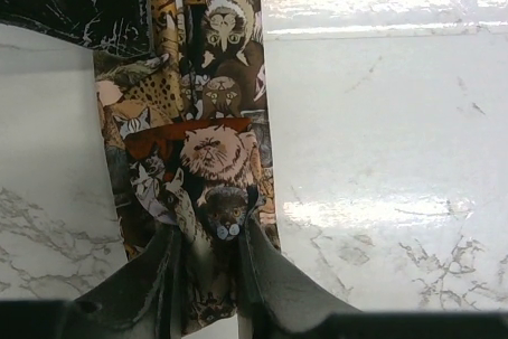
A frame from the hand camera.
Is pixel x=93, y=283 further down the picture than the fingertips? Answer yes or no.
yes

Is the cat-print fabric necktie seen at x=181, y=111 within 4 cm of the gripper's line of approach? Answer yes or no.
yes

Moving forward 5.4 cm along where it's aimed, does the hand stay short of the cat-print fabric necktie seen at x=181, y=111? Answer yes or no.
no

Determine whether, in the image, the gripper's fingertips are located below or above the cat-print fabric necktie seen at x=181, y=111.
below

